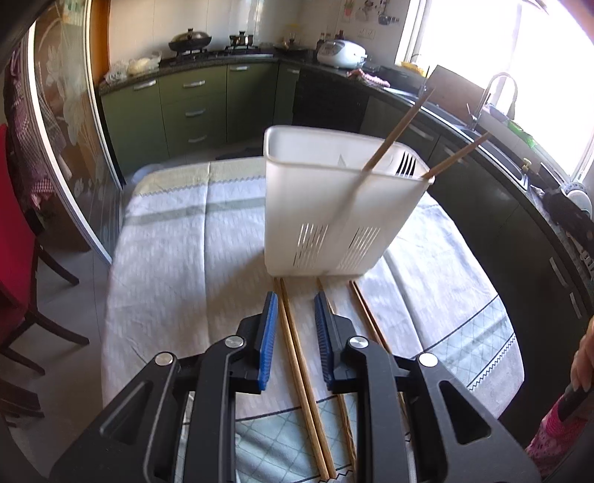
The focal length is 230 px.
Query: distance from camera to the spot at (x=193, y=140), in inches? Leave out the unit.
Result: 57.6
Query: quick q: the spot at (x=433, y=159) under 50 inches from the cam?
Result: yes
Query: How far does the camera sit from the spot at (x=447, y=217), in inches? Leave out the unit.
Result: 15.7
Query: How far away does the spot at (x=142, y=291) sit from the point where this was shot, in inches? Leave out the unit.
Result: 9.1
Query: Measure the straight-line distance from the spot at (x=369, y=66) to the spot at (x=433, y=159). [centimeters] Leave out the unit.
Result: 97.4
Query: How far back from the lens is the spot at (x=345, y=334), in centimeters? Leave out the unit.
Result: 8.5
